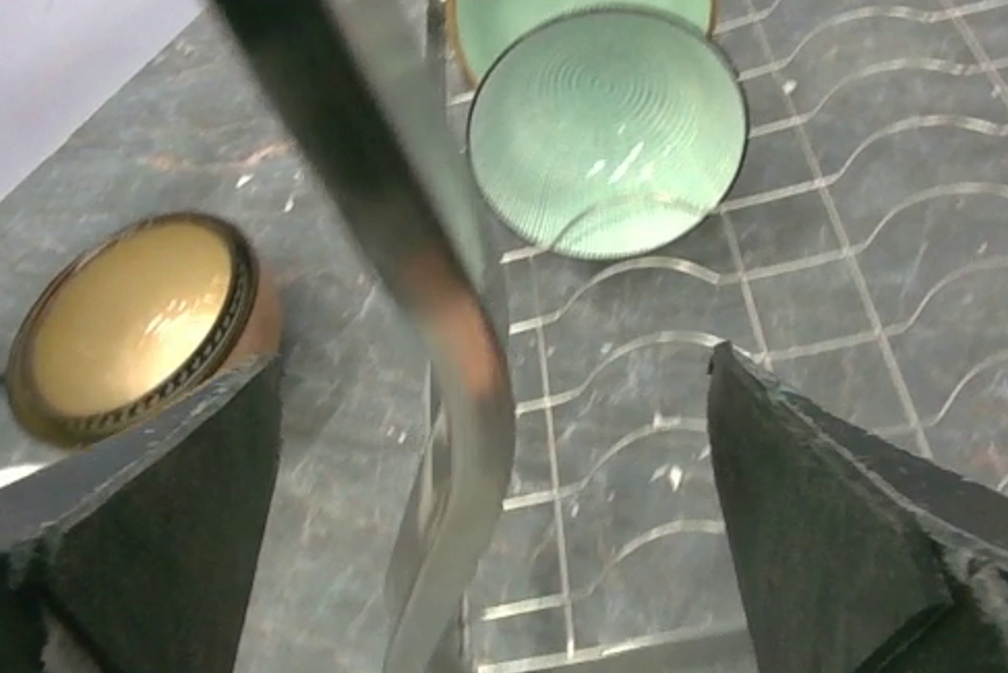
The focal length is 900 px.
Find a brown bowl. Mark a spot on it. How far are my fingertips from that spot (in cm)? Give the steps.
Where the fingertips would meet: pixel (493, 373), depth ≈ 15.0 cm
Brown bowl: pixel (156, 311), depth ≈ 41.2 cm
Forward = object depth - fingertip depth = 41.2 - 15.0 = 26.2 cm
Right of the fingertips ≈ -15.8 cm
Down from the fingertips ≈ 0.1 cm
Total distance = √(forward² + right² + down²) = √(26.2² + (-15.8)² + 0.1²) = 30.6 cm
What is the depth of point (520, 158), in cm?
37.9
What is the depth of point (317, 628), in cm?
36.2
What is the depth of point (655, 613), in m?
0.327
